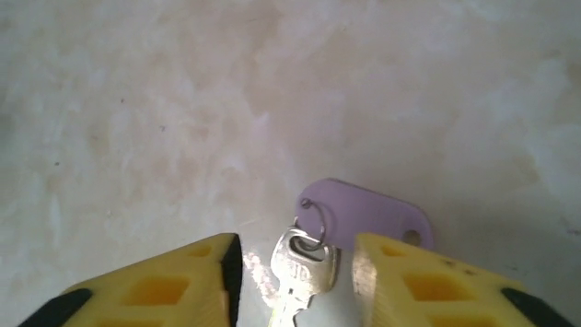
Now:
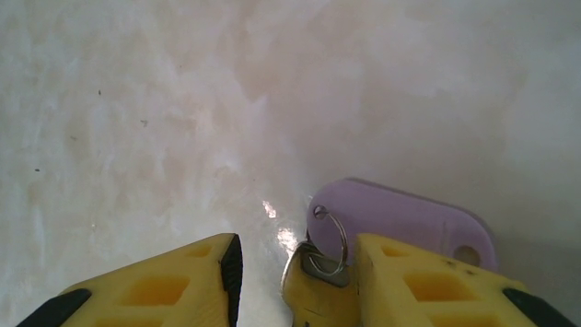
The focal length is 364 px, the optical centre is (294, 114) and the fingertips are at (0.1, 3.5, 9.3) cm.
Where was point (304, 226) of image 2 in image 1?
[293, 214]
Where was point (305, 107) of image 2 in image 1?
[299, 123]
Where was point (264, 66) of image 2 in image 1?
[269, 90]
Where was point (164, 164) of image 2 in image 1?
[178, 163]
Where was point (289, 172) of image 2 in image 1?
[284, 173]
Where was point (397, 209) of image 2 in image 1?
[364, 203]
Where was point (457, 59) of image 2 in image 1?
[414, 96]
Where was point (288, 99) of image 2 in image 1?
[286, 117]
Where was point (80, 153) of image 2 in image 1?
[100, 151]
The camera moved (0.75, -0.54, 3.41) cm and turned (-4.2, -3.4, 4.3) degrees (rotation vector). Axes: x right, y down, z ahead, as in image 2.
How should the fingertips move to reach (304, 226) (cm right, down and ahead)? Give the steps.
Same point in image 1: (293, 214)
Lens distortion: small
With the camera's turn undone = (293, 214) rotated by (4.2, 3.4, -4.3) degrees = (321, 185)
Parallax in y = 185 - 226 = -41 px
Pixels from centre = 185 - 114 = 71 px
Depth = (focal length * move down - pixels from centre * move ahead) / parallax = (364 * (-0.54) - 71 * 3.41) / (-41) = (-196.56 - 242.11) / (-41) = -438.67 / (-41) = 10.7 cm
Right of the camera = (x - centre x) * depth / focal length = (304 - 294) * 10.7 / 364 = 0.3 cm
Down from the camera = (y - centre y) * depth / focal length = (226 - 114) * 10.7 / 364 = 3.3 cm
Offset = (right, down, depth) - fingertips = (0.3, 3.3, 10.7) - (0.1, 3.5, 9.3) = (0.2, -0.2, 1.4) cm
Is that point where the fingertips would close? maybe
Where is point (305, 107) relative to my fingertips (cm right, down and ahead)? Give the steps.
Same point in image 1: (299, 123)
Lens distortion: small
With the camera's turn undone = (299, 123) rotated by (4.2, 3.4, -4.3) degrees = (320, 95)
Parallax in x = 320 - 305 = 15 px
Pixels from centre = 320 - 294 = 26 px
Depth = (focal length * move right - pixels from centre * move ahead) / parallax = (364 * 0.75 - 26 * 3.41) / 15 = (273 - 88.66) / 15 = 184.34 / 15 = 12.3 cm
Right of the camera = (x - centre x) * depth / focal length = (305 - 294) * 12.3 / 364 = 0.4 cm
Down from the camera = (y - centre y) * depth / focal length = (107 - 114) * 12.3 / 364 = -0.2 cm
Offset = (right, down, depth) - fingertips = (0.4, -0.2, 12.3) - (0.1, 3.5, 9.3) = (0.3, -3.7, 3.0) cm
Is that point where the fingertips would close? no
